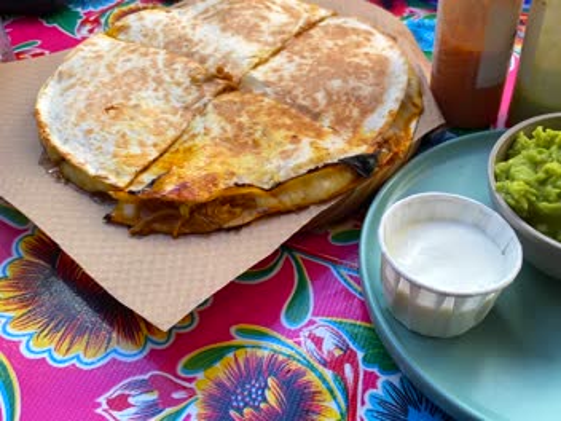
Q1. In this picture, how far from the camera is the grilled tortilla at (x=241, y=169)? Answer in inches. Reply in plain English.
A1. I'd say 21.7 inches.

